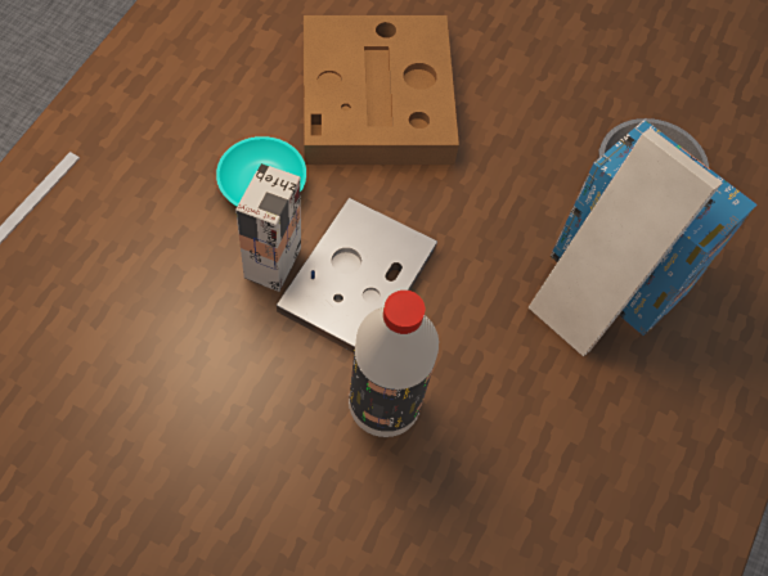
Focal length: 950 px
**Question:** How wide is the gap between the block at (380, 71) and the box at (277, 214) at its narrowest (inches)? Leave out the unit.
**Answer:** 3.7

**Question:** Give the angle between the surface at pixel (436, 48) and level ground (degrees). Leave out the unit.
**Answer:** 0

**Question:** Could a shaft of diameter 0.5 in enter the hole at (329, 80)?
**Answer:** yes

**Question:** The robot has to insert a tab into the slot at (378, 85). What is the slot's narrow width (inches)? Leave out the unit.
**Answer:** 1.0

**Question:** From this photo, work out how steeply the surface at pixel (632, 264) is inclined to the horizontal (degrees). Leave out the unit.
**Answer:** 73

